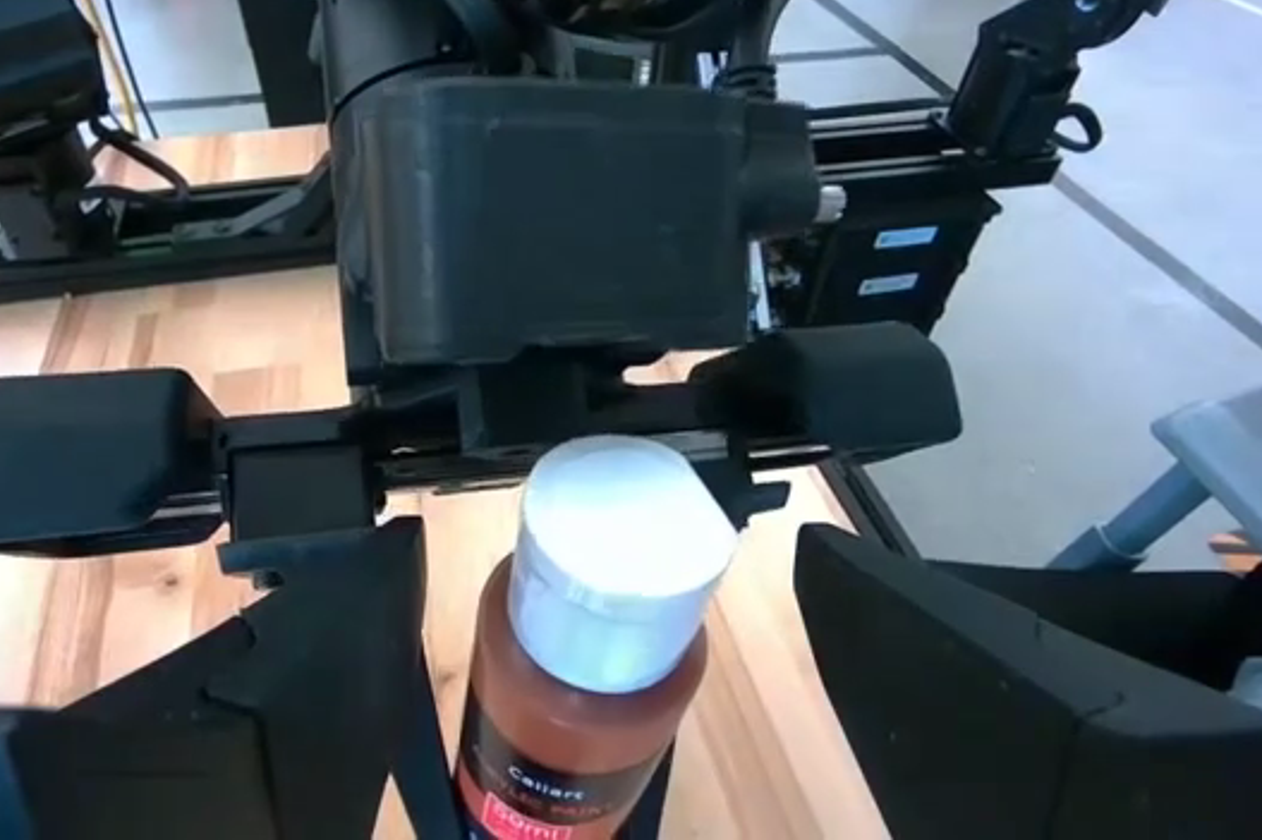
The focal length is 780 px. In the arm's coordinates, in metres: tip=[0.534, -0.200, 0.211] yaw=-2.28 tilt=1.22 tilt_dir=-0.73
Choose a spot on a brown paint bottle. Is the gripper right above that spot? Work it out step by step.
Brown paint bottle: at (580, 695)
Going straight down, the gripper lands at: (614, 552)
Error right in the image ≈ -0.005 m
Error up in the image ≈ -0.017 m
Image right, in the arm's axes = (cos(yaw), sin(yaw)) = (cos(-2.28), sin(-2.28)) = (-0.651, -0.759)
Image up, in the arm's axes = (-sin(yaw), cos(yaw)) = (0.759, -0.651)
Move = error right · image right + error up · image up = -0.005 · (-0.651, -0.759) + (-0.017) · (0.759, -0.651) = (-0.010, 0.015) m
New position = tip + move = (0.534, -0.200) + (-0.010, 0.015) = (0.524, -0.185) m
Distance to move = √((-0.010)² + 0.015²) = 0.018 m
Lined up (within 0.02 m)? 0.018 < 0.02, so yes
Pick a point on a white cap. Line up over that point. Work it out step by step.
White cap: at (614, 542)
Going straight down, the gripper lands at: (614, 552)
Error right in the image ≈ -0.002 m
Error up in the image ≈ -0.010 m
Image right, in the arm's axes = (cos(yaw), sin(yaw)) = (cos(-2.28), sin(-2.28)) = (-0.651, -0.759)
Image up, in the arm's axes = (-sin(yaw), cos(yaw)) = (0.759, -0.651)
Move = error right · image right + error up · image up = -0.002 · (-0.651, -0.759) + (-0.010) · (0.759, -0.651) = (-0.006, 0.008) m
New position = tip + move = (0.534, -0.200) + (-0.006, 0.008) = (0.528, -0.192) m
Distance to move = √((-0.006)² + 0.008²) = 0.010 m
Lined up to begin with (within 0.02 m)? 0.010 < 0.02, so yes
